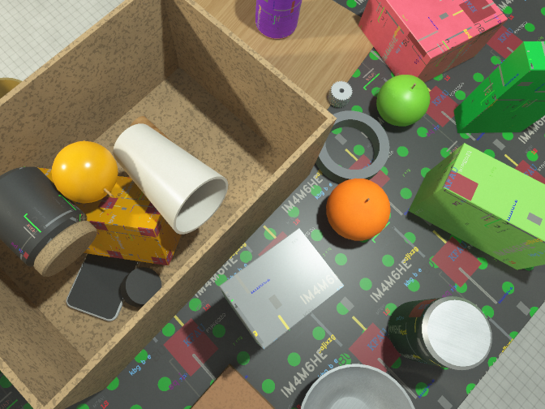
The camera sees the gear at (340, 94) at a depth of 61.1cm.
The cylinder at (140, 286) has a depth from the camera of 50.3cm.
The gear at (340, 94) and the cylinder at (140, 286) are 38.0cm apart.
Pixel (45, 210) appears at a camera distance of 38.7cm.
